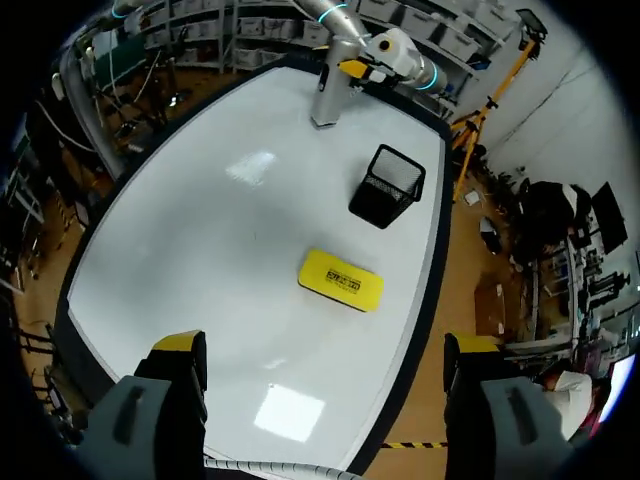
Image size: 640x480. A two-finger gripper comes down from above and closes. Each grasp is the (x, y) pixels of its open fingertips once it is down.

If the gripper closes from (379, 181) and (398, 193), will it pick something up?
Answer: No

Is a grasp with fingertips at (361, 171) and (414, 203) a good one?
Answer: Yes

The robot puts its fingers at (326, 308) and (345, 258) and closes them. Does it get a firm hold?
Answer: Yes

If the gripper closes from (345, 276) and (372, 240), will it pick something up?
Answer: No

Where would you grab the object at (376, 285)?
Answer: [[330, 308], [347, 261]]

